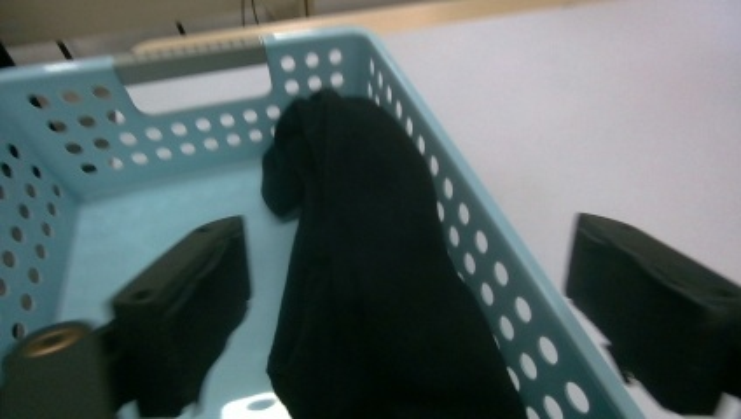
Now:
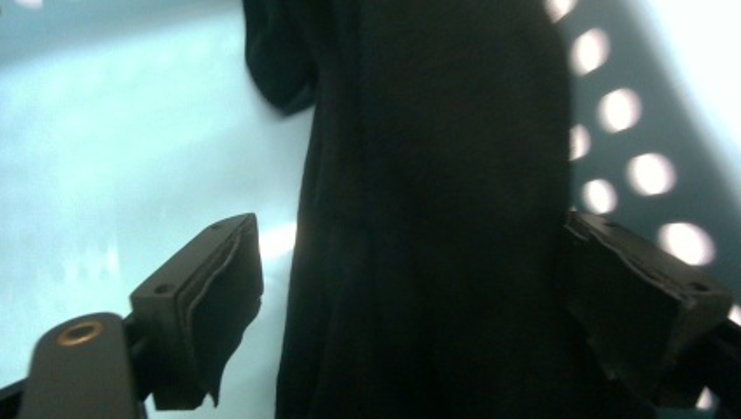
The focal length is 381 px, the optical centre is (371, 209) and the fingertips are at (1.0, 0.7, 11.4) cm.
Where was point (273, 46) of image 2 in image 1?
[279, 180]
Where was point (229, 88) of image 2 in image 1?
[249, 208]
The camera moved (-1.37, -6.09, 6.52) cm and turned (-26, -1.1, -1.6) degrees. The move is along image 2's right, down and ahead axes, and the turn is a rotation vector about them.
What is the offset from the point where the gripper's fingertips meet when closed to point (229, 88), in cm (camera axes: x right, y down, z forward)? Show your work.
In image 1: (249, 208)
Lens distortion: small
Corrected for the turn = (249, 208) rotated by (26, 1.1, 1.6) degrees = (246, 19)
Shift in y = 19 - 88 = -69 px
Pixels from centre = 19 - 209 = -190 px
Depth = (focal length · move down - pixels from centre · move ahead) / shift = (381 · (-6.09) - (-190) · 6.52) / (-69) = (-2320.29 - (-1238.8)) / (-69) = -1081.49 / (-69) = 15.7 cm
Right of the camera = (x - centre x) · depth / focal length = (229 - 371) · 15.7 / 381 = -5.9 cm
Down from the camera = (y - centre y) · depth / focal length = (88 - 209) · 15.7 / 381 = -5.0 cm
From the fingertips = (right, down, depth) - fingertips = (-5.9, -5.0, 15.7) - (1.0, 0.7, 11.4) = (-6.9, -5.7, 4.3) cm
Between the fingers? no
